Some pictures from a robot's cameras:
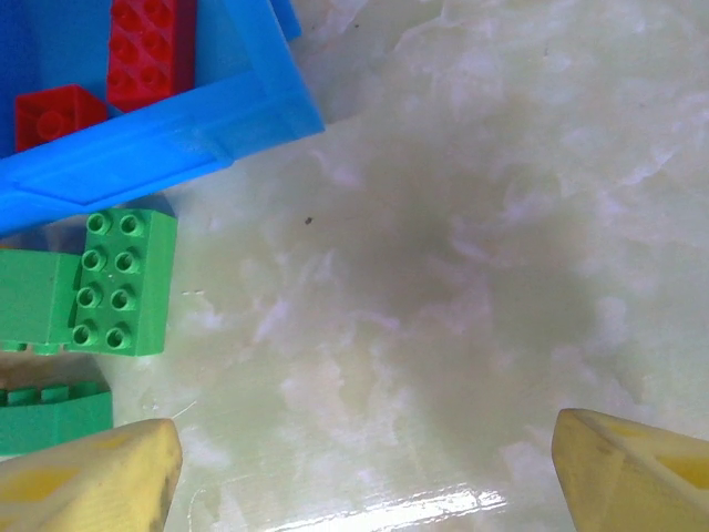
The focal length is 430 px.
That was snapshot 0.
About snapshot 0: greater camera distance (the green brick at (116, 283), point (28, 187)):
The green brick at (116, 283).
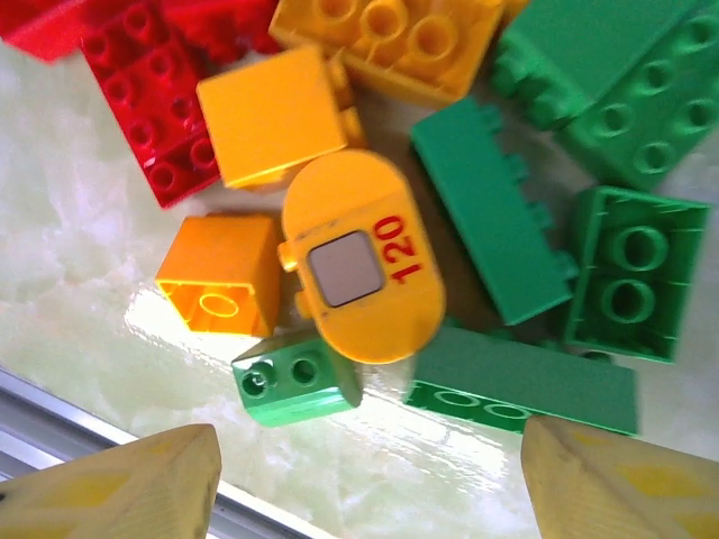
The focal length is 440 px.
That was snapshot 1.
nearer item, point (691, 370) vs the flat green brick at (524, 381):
The flat green brick at (524, 381).
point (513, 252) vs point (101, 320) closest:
Point (513, 252).
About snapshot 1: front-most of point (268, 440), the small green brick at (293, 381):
The small green brick at (293, 381).
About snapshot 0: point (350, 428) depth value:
182 mm.
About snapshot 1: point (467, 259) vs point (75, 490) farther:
Point (467, 259).
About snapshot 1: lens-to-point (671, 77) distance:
123 mm.
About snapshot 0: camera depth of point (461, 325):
179 mm.
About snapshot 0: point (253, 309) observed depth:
194 mm.
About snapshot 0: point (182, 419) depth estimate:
193 mm.
